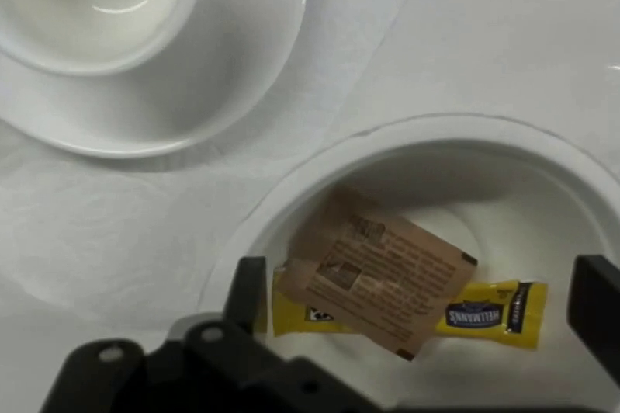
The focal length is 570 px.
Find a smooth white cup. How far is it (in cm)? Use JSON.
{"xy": [78, 10], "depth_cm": 17.9}
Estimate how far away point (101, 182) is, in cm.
20.5
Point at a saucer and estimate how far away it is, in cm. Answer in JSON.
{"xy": [233, 53], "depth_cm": 19.0}
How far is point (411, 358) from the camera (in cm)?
22.5
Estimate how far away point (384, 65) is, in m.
0.20
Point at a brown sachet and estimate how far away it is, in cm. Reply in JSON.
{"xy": [388, 271], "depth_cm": 21.7}
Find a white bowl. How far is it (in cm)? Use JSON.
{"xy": [531, 185], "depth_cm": 20.0}
